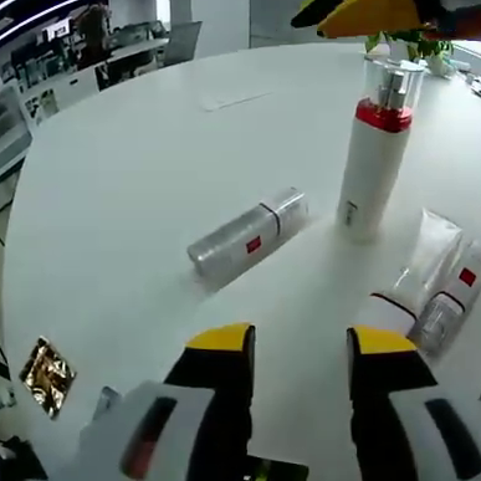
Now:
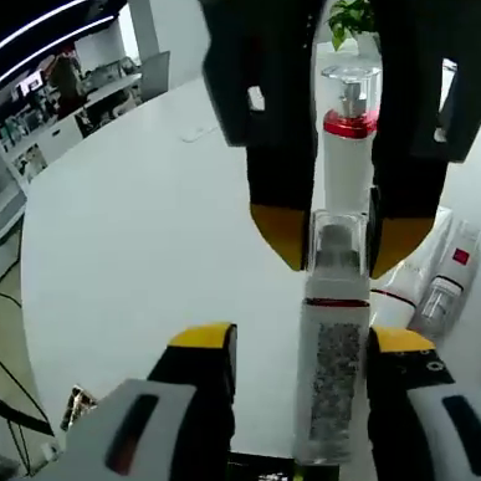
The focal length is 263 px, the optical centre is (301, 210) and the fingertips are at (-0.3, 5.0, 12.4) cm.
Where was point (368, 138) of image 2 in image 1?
[400, 134]
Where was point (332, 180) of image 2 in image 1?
[356, 171]
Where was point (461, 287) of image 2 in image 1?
[463, 308]
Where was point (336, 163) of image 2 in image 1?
[363, 153]
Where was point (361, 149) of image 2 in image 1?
[391, 144]
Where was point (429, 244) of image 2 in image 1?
[437, 258]
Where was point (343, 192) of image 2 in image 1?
[365, 185]
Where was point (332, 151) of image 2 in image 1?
[361, 140]
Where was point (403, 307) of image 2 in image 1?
[403, 317]
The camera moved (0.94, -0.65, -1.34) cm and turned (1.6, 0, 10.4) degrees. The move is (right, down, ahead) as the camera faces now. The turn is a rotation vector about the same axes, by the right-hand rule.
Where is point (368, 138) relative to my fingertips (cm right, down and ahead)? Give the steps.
In image 1: (400, 134)
Lens distortion: too large to triangulate
Estimated depth ≈ 18.7 cm
Right of the camera ≈ 5.0 cm
Down from the camera ≈ -5.4 cm
Offset = (right, down, depth) − fingertips = (5.0, -5.4, 18.7) − (-0.3, 5.0, 12.4) = (5.3, -10.4, 6.3) cm
Between the fingers? no
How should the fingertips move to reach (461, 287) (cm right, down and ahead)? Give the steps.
In image 1: (463, 308)
Lens distortion: too large to triangulate
Estimated depth ≈ 18.1 cm
Right of the camera ≈ 13.2 cm
Down from the camera ≈ 6.3 cm
Offset = (right, down, depth) − fingertips = (13.2, 6.3, 18.1) − (-0.3, 5.0, 12.4) = (13.5, 1.3, 5.7) cm
Between the fingers? no
